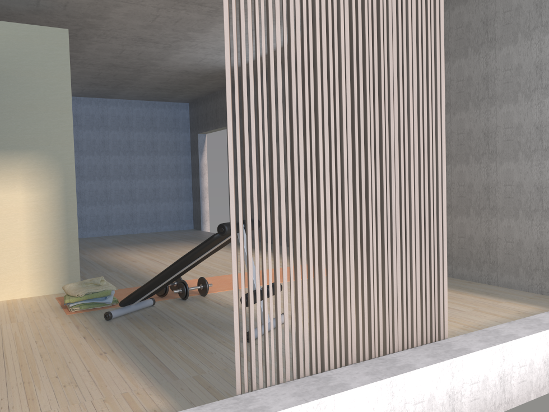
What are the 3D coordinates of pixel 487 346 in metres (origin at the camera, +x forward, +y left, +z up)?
(2.18, -0.93, -0.62)

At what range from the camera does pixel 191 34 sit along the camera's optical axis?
585 centimetres

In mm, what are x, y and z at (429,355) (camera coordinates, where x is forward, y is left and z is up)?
(2088, -651, -628)

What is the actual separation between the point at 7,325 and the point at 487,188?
4.15 meters

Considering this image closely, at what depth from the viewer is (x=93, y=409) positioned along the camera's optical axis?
7.43 feet

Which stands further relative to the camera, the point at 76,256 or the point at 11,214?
the point at 76,256

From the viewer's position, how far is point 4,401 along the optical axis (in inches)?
93.6

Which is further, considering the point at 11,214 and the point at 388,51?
the point at 11,214

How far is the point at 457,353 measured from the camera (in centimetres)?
210

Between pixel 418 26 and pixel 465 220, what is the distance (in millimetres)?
2996

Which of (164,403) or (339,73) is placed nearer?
(339,73)

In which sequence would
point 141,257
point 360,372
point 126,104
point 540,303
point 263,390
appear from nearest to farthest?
1. point 263,390
2. point 360,372
3. point 540,303
4. point 141,257
5. point 126,104

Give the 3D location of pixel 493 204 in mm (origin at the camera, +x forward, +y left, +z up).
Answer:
(4497, -1982, 10)

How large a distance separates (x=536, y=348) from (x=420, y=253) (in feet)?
2.42

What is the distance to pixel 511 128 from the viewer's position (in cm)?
430

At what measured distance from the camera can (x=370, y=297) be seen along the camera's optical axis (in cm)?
209

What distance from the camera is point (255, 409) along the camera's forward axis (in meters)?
1.64

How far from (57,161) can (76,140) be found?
5.40m

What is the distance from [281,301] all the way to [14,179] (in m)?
2.67

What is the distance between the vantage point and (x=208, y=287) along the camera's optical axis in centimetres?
442

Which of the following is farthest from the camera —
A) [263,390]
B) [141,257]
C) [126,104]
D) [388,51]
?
[126,104]

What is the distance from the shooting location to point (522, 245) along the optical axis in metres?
4.26

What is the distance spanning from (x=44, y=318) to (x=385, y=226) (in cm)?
296
